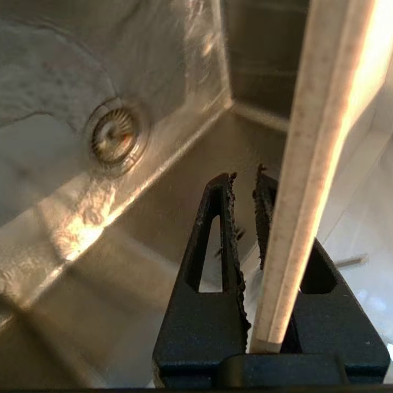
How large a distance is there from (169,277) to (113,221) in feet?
0.400

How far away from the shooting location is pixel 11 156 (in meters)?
0.376

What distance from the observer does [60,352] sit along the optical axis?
0.428 meters

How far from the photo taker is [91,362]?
423 mm

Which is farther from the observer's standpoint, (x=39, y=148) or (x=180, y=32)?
(x=180, y=32)

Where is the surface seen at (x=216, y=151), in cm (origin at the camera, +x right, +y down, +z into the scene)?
(3.5, -7.5, 59.2)

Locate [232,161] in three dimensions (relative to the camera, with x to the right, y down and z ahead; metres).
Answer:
(0.060, -0.056, 0.576)

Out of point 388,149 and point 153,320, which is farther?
point 388,149

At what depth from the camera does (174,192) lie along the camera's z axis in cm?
55.2

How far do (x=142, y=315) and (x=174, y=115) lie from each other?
296mm

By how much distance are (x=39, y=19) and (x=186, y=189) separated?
0.297m

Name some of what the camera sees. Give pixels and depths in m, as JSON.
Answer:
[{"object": "drain", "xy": [115, 135], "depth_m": 0.478}]

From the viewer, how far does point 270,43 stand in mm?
512

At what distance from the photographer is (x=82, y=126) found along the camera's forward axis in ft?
1.418

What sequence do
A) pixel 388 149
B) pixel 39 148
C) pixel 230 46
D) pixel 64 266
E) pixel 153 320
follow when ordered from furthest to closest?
1. pixel 388 149
2. pixel 230 46
3. pixel 64 266
4. pixel 153 320
5. pixel 39 148

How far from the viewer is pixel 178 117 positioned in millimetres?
563

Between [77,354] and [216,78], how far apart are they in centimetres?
45.4

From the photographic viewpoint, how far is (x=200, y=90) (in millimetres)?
571
